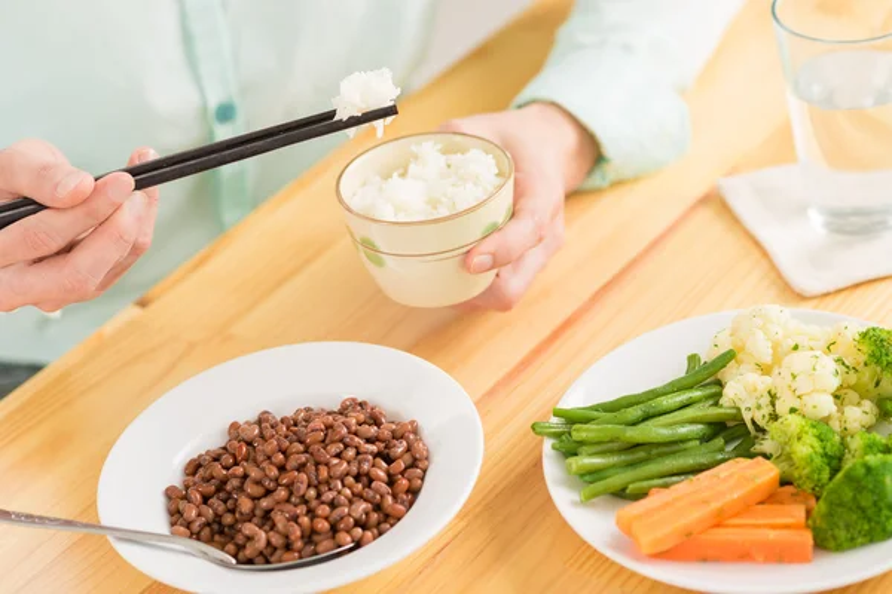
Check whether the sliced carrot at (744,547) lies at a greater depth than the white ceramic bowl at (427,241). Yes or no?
No

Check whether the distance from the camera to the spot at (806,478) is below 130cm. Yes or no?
Yes

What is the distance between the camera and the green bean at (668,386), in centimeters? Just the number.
100

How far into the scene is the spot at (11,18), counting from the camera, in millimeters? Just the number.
1257

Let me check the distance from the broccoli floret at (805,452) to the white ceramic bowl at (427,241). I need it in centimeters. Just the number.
28

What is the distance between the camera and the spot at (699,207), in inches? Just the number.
49

